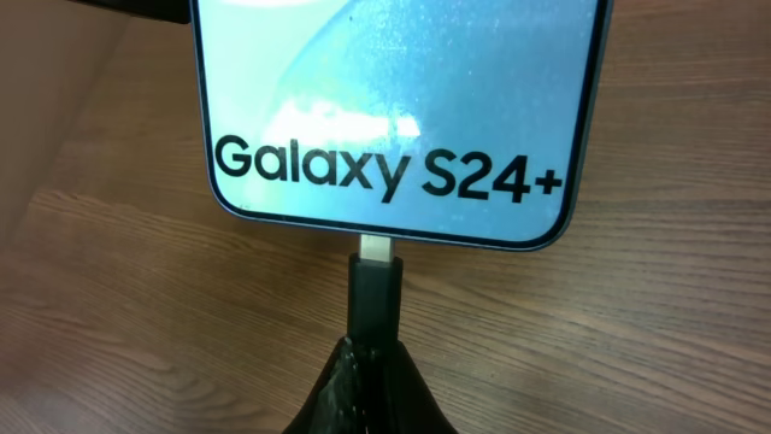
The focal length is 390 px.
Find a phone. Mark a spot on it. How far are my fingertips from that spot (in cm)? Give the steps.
Where the fingertips would meet: at (381, 359), depth ≈ 9.5 cm
Phone: at (398, 109), depth ≈ 7.1 cm
Forward = object depth - fingertip depth = 7.1 - 9.5 = -2.4 cm
Right of the fingertips ≈ 0.3 cm
Down from the fingertips ≈ -5.4 cm
Straight-line distance = sqrt(forward^2 + right^2 + down^2) = sqrt((-2.4)^2 + 0.3^2 + (-5.4)^2) = 5.9 cm
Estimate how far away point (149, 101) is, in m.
0.637
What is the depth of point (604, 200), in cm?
33.1
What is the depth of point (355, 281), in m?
0.084
